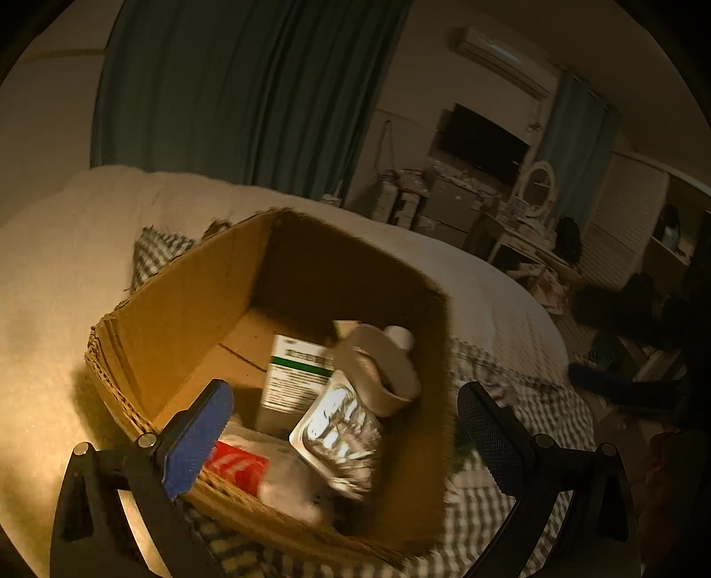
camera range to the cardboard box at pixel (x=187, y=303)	203mm.
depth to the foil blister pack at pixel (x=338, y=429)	182mm.
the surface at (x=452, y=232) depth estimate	1823mm.
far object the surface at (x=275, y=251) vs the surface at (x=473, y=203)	The surface at (x=473, y=203).
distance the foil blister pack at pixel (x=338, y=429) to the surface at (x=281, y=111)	2307mm.
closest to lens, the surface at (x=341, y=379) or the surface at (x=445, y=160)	The surface at (x=341, y=379).
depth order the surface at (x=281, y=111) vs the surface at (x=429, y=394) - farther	The surface at (x=281, y=111).
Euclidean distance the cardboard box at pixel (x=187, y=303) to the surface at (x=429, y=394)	214mm.
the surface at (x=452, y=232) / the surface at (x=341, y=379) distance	1879mm.
